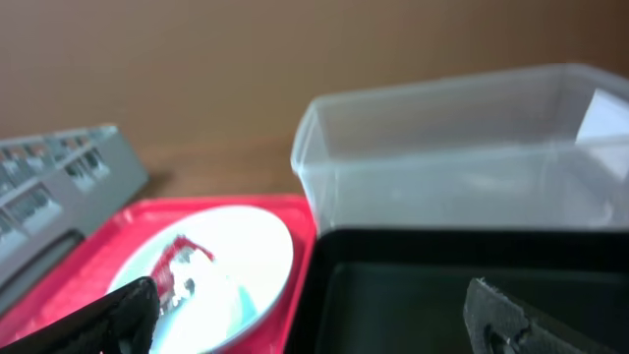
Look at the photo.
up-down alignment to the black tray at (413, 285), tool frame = 0.129 m down
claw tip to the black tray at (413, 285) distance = 0.210 m
